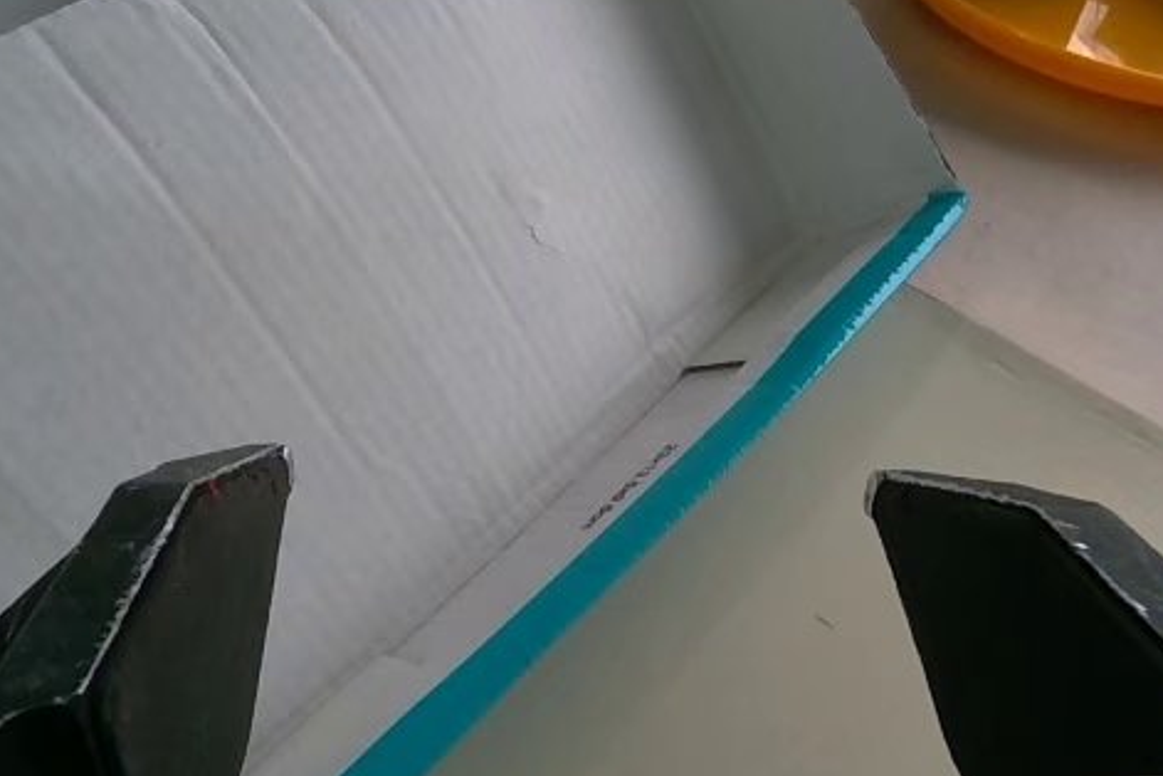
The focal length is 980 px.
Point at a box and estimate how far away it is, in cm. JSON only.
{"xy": [495, 174], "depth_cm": 21.7}
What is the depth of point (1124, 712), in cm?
6.4
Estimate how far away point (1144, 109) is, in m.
0.317
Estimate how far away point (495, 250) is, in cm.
21.5
